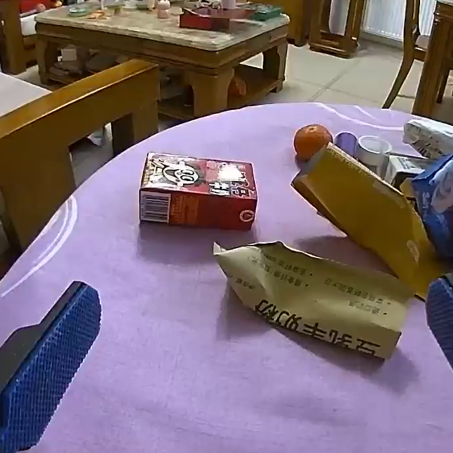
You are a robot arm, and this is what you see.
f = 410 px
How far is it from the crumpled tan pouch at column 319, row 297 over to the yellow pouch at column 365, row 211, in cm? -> That's roughly 8.2 centimetres.
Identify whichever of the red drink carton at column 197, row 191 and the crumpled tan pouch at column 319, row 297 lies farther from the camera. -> Farther: the red drink carton
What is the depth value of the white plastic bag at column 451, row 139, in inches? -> The depth is 12.1 inches.
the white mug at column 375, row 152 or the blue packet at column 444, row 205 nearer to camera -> The blue packet is nearer.
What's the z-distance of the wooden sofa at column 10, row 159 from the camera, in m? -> Somewhere near 0.734 metres.
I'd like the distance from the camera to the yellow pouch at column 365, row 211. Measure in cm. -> The yellow pouch at column 365, row 211 sits about 29.0 centimetres away.
